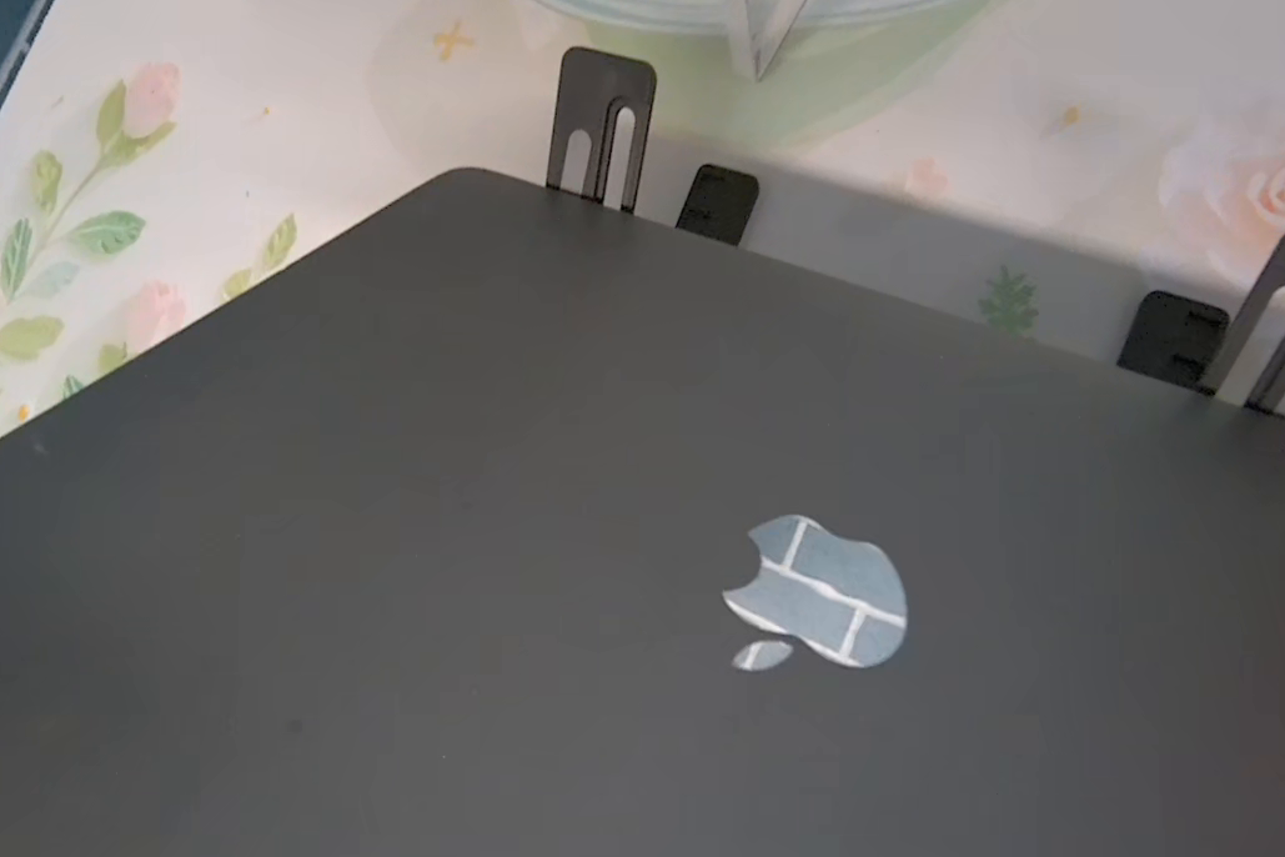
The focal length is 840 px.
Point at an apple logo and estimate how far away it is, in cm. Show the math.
Pixel: (829, 597)
Opposite edges: (724, 594), (903, 589)
Span in the image = √((903 − 724)² + (594 − 589)²) = 179 px
Actual span ≈ 3.3 cm
Distance = focal length × actual span ÷ span in the image = 840 × 3.3 ÷ 179 = 15.5 cm
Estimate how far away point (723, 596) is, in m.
0.151
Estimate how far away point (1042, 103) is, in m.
0.357
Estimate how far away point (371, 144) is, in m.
0.452
